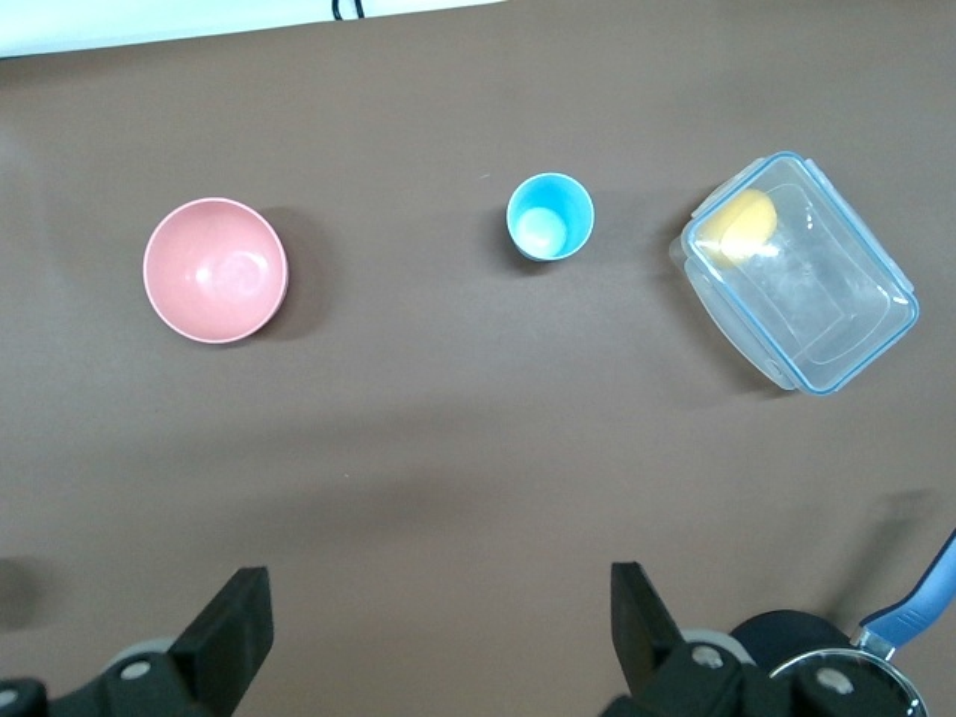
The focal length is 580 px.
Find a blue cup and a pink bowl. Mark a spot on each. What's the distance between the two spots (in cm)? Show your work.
Blue cup: at (548, 209), depth: about 58.0 cm
Pink bowl: at (214, 262), depth: about 57.1 cm
Difference across the image: about 33.7 cm
Depth difference = 58.0 - 57.1 = 0.9 cm
Total distance = sqrt(difference across the image^2 + depth difference^2) = sqrt(33.7^2 + 0.9^2) = 33.7 cm
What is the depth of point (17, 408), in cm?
59.3
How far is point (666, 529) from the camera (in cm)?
59.7
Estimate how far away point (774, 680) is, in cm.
10.4
